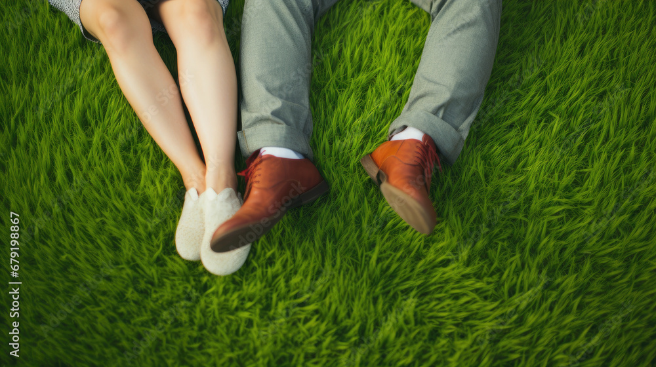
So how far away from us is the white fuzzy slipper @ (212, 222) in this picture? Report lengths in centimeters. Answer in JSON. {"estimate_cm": 84.7}
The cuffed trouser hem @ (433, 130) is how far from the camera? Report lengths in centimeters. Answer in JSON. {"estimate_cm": 87.4}
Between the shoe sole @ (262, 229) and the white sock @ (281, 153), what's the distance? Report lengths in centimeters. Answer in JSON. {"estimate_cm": 18.1}
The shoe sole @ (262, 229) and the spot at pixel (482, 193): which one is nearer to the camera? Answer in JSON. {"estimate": "shoe sole @ (262, 229)"}
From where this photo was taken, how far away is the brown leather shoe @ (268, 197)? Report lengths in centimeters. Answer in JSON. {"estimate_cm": 81.5}
